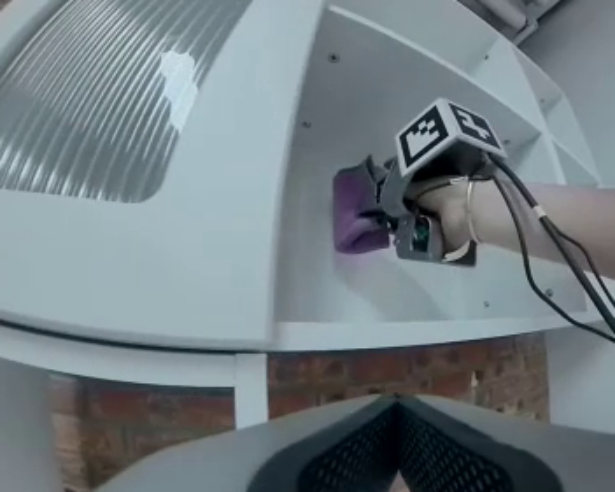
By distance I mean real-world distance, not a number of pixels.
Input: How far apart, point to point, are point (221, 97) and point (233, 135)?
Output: about 0.030m
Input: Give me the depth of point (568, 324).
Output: about 0.197m
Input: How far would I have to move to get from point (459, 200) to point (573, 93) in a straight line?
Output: about 1.159m
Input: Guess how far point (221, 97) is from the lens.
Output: about 0.152m
